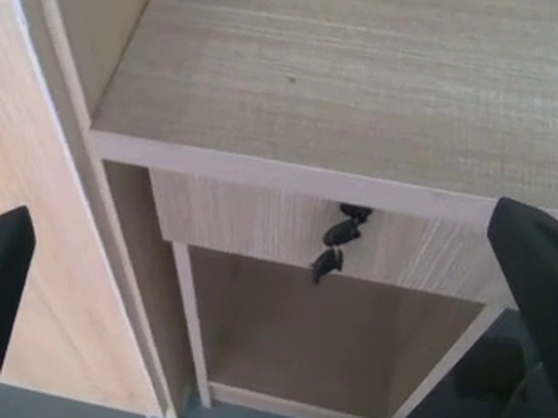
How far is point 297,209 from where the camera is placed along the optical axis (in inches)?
17.12

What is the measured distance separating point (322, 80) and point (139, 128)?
0.422ft

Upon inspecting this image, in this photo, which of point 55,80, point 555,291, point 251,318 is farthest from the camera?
point 251,318

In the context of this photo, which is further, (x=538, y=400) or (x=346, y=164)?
(x=538, y=400)

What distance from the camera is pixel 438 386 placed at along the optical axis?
1.051 metres

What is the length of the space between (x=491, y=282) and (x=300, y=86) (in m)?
0.213

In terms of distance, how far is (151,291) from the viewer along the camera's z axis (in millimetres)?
615

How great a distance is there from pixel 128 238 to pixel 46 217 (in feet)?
0.253

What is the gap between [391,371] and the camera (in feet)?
3.043

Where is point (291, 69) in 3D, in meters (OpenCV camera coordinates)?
(0.007, -0.095, 0.419)

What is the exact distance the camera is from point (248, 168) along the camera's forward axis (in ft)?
1.251

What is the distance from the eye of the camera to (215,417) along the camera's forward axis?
38.89 inches

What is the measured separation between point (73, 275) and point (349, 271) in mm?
253

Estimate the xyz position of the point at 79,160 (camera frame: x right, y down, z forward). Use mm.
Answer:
(-139, -33, 397)

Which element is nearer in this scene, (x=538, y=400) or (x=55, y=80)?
(x=55, y=80)

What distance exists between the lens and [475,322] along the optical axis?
56.7 centimetres

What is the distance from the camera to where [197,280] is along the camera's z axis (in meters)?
0.621

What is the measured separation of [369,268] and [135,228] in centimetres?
20.3

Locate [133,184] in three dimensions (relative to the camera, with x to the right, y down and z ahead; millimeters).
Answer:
(-120, -20, 475)

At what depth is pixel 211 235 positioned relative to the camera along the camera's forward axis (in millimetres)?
491

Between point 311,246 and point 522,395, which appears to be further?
point 522,395

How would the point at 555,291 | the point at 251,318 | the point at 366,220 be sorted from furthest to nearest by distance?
the point at 251,318 → the point at 366,220 → the point at 555,291

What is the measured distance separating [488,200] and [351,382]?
610 millimetres
